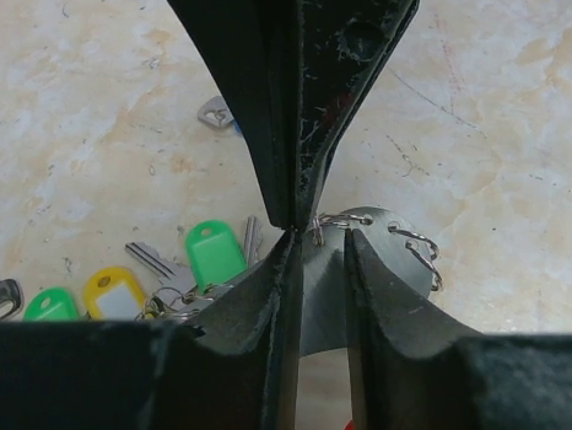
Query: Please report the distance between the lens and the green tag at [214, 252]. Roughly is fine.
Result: 21 cm
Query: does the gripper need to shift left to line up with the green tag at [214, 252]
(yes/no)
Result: yes
